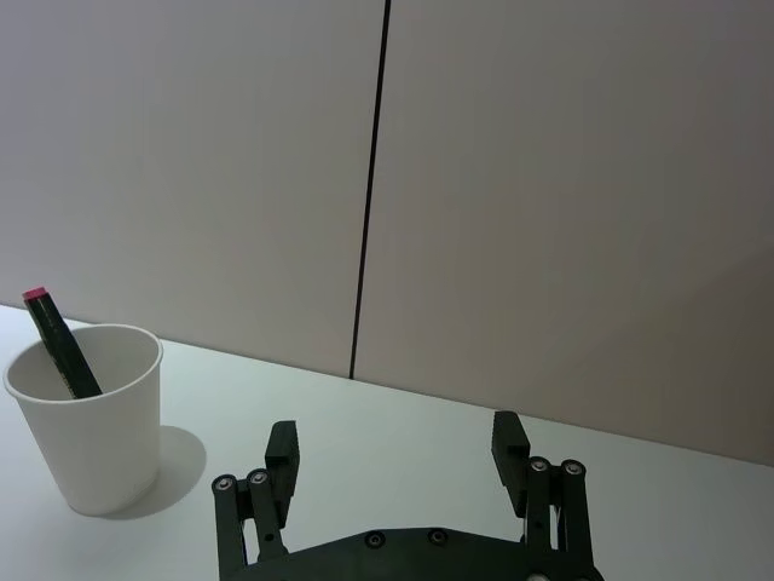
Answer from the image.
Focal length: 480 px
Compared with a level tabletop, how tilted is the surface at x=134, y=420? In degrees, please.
87°
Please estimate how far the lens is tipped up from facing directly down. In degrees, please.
55°
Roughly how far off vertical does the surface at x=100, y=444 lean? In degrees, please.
1°
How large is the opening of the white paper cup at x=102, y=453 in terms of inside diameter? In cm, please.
7.9 cm
